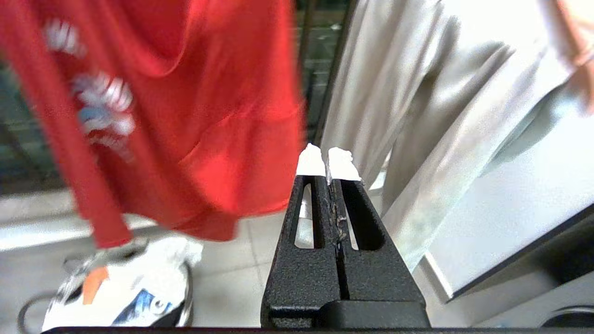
Check: the spot at pixel (479, 24) nearer than 80 cm to camera?
Options: No | Yes
Answer: Yes
How far off is the spot at pixel (550, 103) from whoever took this picture?
Options: 93 cm | 19 cm | 54 cm | 32 cm
Answer: 32 cm
Report the depth value at the spot at pixel (537, 129).
Options: 131 cm | 68 cm | 35 cm
Answer: 35 cm
Where along the depth axis is the spot at pixel (514, 44), counting from the camera?
Options: 31 cm | 93 cm | 162 cm | 53 cm
Answer: 31 cm
How far apart are the spot at pixel (514, 44) and the spot at pixel (550, 103) in real space, point to point?
Options: 16 cm | 8 cm | 4 cm | 2 cm
Answer: 8 cm
